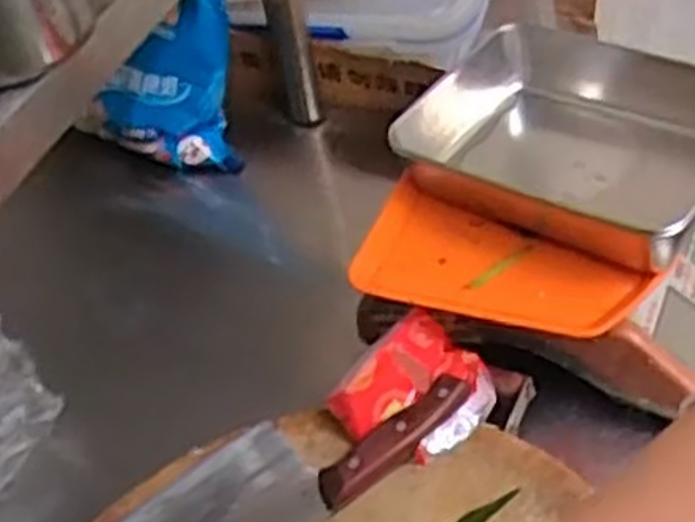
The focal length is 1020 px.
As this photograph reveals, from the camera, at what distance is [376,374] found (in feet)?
2.341

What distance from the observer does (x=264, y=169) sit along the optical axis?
3.551 ft

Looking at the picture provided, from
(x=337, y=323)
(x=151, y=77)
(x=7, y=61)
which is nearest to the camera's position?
(x=7, y=61)

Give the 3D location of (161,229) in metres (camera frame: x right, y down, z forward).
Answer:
(-0.194, -0.033, 1.130)

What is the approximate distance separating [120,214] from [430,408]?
516 mm

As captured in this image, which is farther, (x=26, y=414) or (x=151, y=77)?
(x=151, y=77)

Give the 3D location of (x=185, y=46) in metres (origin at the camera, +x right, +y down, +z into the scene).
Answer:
(-0.146, -0.198, 0.976)

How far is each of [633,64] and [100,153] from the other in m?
0.551

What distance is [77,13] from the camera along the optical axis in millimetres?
698

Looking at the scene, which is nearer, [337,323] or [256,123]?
[256,123]

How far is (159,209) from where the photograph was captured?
111.5 centimetres

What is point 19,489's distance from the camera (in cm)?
82.8

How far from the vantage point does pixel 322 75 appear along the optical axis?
106.9cm

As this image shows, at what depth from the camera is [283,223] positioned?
111.2 cm

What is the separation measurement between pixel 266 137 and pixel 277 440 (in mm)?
424

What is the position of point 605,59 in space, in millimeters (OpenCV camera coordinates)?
(209, -164, 805)

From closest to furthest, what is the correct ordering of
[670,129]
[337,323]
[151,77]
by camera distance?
1. [670,129]
2. [151,77]
3. [337,323]

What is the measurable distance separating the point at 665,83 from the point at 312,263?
0.514 meters

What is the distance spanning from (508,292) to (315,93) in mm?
433

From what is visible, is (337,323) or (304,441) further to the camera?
(337,323)

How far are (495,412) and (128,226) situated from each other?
530 mm

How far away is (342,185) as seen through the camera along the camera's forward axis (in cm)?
108.2

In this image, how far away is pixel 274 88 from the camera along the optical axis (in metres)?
1.147
